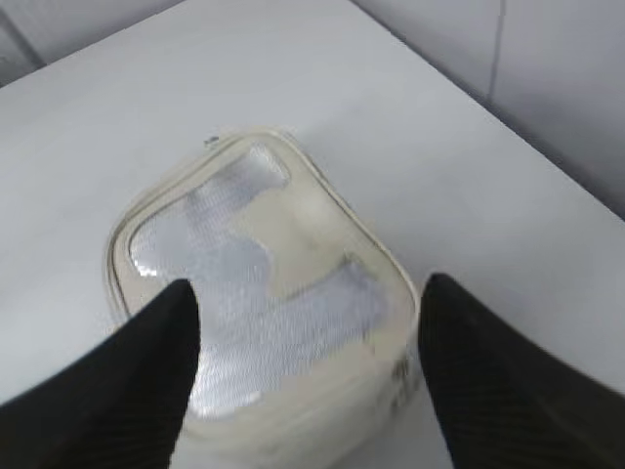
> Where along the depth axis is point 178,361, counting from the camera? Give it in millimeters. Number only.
104
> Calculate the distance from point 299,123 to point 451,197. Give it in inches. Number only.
6.6
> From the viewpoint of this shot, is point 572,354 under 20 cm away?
nope
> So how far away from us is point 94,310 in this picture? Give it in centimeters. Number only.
41.0
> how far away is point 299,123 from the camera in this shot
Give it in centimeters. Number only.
46.8
